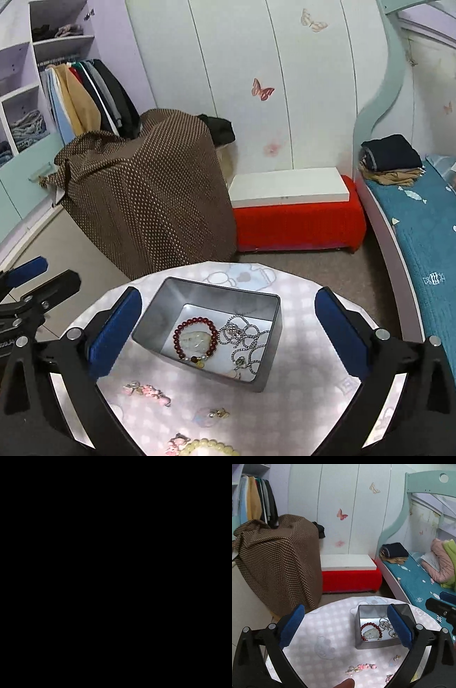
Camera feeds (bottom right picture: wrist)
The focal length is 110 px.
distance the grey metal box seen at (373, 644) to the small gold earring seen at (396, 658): 9.4 centimeters
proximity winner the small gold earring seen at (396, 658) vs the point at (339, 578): the small gold earring seen at (396, 658)
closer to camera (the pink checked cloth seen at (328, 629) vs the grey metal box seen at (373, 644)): the grey metal box
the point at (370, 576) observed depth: 114.0 centimeters
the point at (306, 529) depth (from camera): 62.7 centimeters
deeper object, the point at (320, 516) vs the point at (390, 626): the point at (320, 516)
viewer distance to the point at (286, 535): 44.8 centimeters
